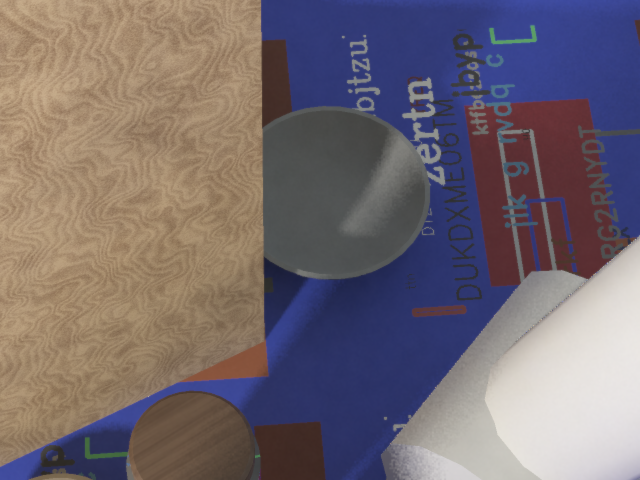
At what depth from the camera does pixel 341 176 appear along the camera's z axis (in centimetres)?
101.8

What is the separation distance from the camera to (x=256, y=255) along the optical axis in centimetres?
87.4

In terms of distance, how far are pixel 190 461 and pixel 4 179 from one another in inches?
6.33

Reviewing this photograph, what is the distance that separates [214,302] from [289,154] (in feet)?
0.50

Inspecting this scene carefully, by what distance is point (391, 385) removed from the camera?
95.7cm

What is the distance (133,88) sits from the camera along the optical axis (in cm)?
69.3

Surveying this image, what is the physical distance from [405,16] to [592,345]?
475 millimetres

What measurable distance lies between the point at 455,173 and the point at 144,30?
1.295 ft

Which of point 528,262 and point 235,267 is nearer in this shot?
point 235,267

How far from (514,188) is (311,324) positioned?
153 mm

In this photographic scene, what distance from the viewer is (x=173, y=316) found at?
884mm

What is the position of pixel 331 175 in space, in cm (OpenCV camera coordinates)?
(0.7, -3.9, 101.8)

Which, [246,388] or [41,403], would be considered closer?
[41,403]

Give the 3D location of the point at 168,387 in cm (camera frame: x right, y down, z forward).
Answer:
(-8.5, 8.3, 95.4)

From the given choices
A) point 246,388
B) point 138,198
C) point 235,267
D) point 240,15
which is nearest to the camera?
point 240,15

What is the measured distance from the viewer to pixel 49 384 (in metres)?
0.88

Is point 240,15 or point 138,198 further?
point 138,198

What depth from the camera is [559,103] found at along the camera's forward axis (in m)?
1.05

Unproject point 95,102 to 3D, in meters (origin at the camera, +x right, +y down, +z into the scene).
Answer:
(-0.091, -0.056, 0.687)

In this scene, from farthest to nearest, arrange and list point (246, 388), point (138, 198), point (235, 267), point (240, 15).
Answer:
1. point (246, 388)
2. point (235, 267)
3. point (138, 198)
4. point (240, 15)

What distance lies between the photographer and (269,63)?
3.482 feet

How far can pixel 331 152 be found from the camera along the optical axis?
1.02 m

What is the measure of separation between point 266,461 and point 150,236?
0.617ft
